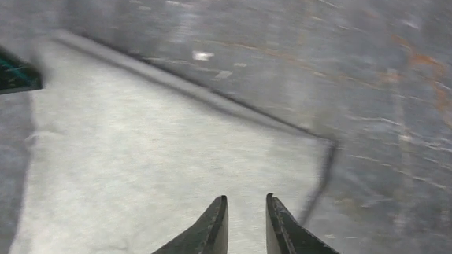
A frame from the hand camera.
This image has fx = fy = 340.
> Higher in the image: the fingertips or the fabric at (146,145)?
The fabric at (146,145)
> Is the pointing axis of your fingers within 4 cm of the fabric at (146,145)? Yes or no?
No
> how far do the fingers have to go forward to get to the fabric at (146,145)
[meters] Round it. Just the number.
0.09
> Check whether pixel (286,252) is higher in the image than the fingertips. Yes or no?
No
